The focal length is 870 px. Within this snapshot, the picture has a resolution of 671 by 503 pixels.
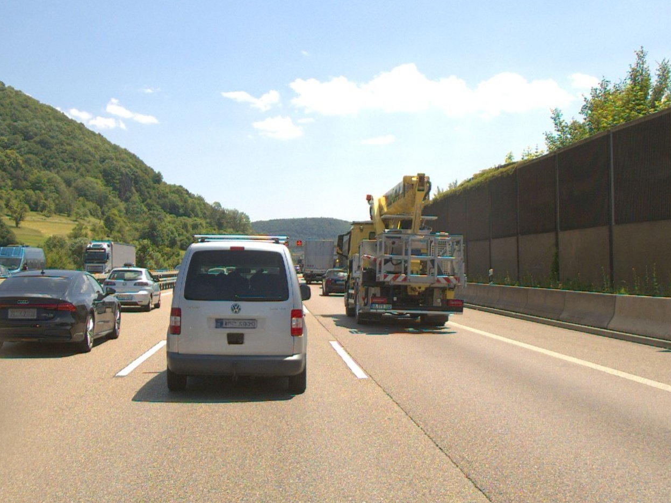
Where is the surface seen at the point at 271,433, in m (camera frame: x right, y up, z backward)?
(-0.59, -1.60, -7.93)

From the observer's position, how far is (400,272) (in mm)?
20870

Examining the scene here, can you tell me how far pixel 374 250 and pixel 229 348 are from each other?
45.6 ft

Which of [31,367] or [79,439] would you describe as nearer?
[79,439]

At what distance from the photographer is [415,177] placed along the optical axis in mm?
21770

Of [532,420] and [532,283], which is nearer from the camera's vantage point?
[532,420]

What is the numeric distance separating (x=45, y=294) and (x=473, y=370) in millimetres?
7005

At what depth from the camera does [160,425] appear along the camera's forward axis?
326 inches

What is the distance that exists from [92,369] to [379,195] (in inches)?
645

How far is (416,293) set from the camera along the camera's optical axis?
22.1 m

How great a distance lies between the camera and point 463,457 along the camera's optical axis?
711cm

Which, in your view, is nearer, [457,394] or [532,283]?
[457,394]

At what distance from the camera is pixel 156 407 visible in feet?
31.0

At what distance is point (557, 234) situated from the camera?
31935mm

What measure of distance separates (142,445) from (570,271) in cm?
2524

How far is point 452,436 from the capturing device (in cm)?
798

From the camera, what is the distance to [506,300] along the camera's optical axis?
102 ft

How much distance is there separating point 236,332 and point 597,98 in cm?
2841

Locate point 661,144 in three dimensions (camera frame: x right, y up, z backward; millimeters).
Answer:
(8682, 2732, -23807)

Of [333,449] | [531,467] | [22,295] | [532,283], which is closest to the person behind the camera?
[531,467]

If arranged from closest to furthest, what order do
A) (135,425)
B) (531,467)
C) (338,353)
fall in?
(531,467), (135,425), (338,353)

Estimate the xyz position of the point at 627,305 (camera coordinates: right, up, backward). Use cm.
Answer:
(695, -124, -2117)

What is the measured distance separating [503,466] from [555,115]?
3032 cm
